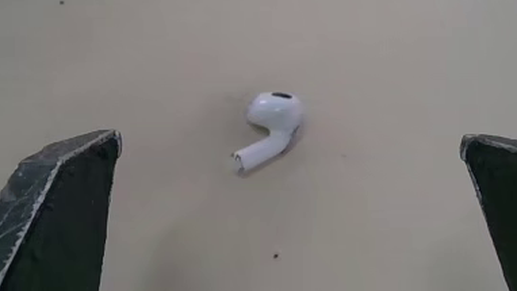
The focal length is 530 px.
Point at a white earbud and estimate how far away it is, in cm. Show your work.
Position in the image: (276, 111)
Opposite edges: (258, 165), (282, 94)
Span in pixels = sqrt((282 - 258)^2 + (165 - 94)^2) = 75 px
True span ≈ 2.2 cm
Depth = focal length * true span / span in pixels = 530 * 2.2 / 75 = 15.5 cm
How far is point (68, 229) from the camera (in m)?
0.074
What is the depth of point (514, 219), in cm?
8.6
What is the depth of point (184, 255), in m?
0.126
